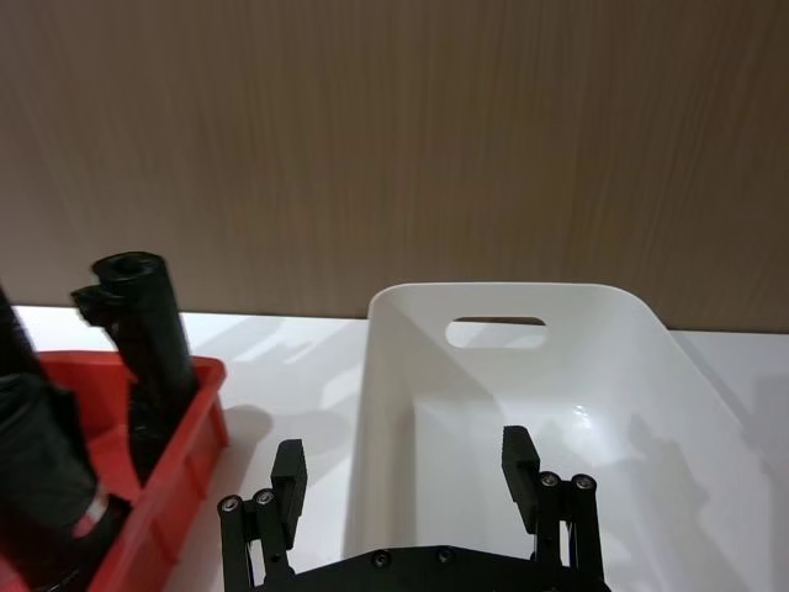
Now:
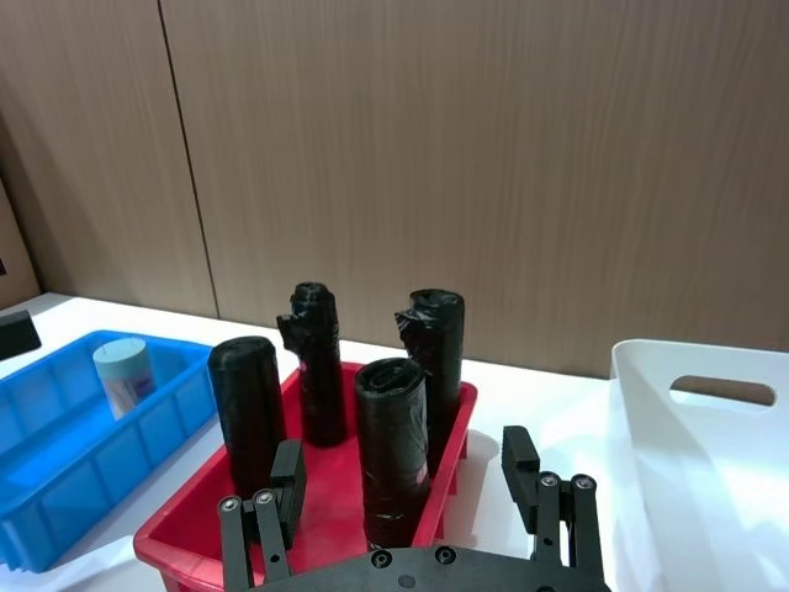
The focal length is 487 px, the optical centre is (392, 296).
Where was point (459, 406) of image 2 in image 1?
[195, 391]
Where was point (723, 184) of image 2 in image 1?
[494, 91]
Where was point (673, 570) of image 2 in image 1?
[442, 540]
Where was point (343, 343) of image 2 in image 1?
hidden
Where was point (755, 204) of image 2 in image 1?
[527, 113]
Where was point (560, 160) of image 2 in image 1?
[312, 67]
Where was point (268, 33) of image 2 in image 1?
out of view
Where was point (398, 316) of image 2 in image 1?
[76, 296]
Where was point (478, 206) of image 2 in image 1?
[228, 131]
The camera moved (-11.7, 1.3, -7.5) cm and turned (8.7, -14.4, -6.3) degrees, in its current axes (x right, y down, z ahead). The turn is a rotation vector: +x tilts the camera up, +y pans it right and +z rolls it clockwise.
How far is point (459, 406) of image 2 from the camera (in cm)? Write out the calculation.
In image 1: (195, 391)
Lens distortion: small
Corrected for the turn = (195, 391) rotated by (-8.7, 14.4, 6.3) degrees = (309, 446)
Shift in x = 309 - 459 = -150 px
Pixels from centre = 309 - 392 = -83 px
Depth = (focal length * move right - pixels from centre * move ahead) / shift = (487 * (-11.7) - (-83) * (-7.5)) / (-150) = (-5697.9 - 622.5) / (-150) = -6320.4 / (-150) = 42.1 cm
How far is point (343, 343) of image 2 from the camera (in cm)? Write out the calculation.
In image 1: hidden, so can't triangulate
Depth by eye ≈ 68.4 cm
